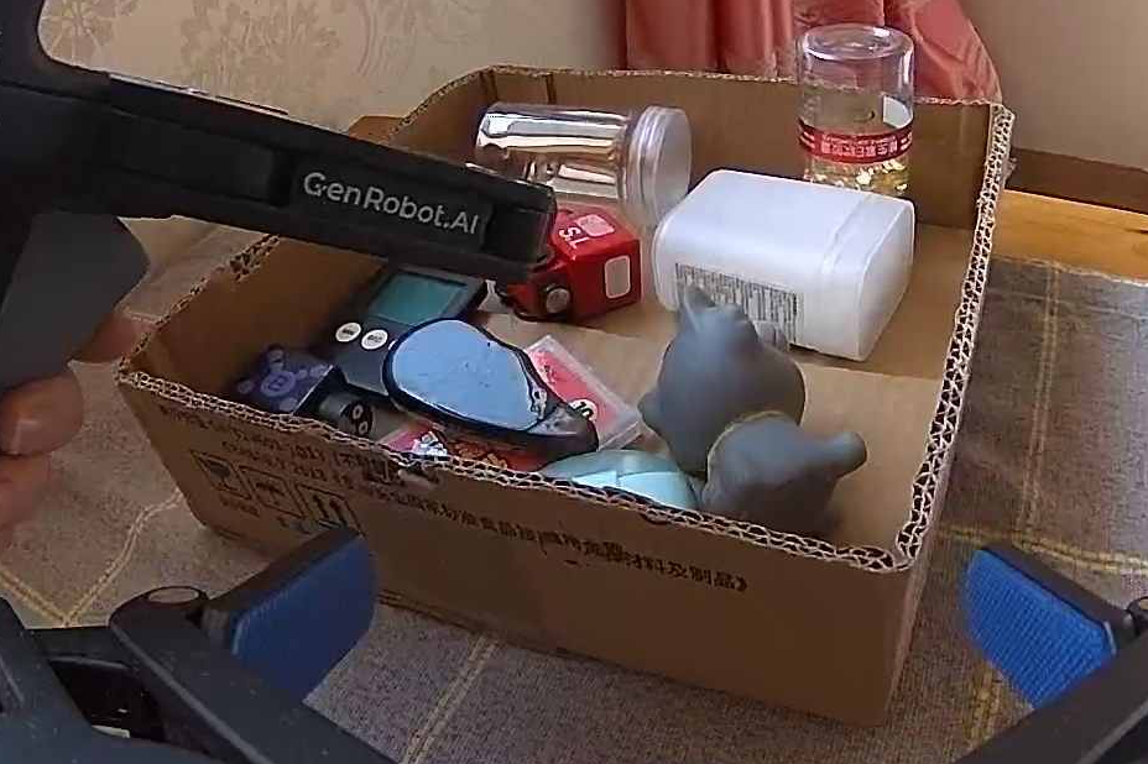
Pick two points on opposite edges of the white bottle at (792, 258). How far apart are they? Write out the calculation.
True size: about 9.5 cm
Edges: (661, 225), (906, 287)
Size in pixels = sqrt((906 - 661)^2 + (287 - 225)^2) = 253 px
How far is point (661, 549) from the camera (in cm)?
20.4
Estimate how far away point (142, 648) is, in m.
0.072
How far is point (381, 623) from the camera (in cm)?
27.4
